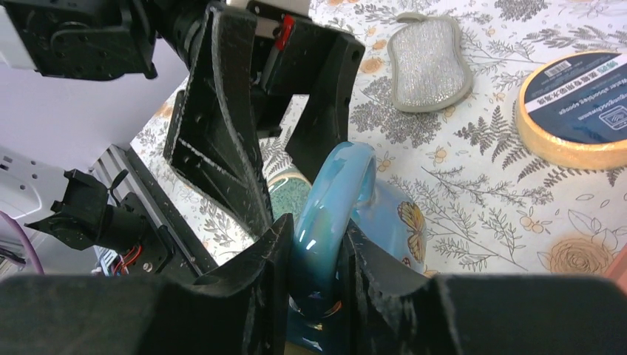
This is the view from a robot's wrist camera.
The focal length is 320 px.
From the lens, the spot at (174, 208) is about 0.518 metres away.
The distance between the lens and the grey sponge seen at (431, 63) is 0.385 metres.
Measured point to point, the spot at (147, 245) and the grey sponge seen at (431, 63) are 0.480 metres apart.
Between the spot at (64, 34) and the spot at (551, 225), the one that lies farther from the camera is the spot at (551, 225).
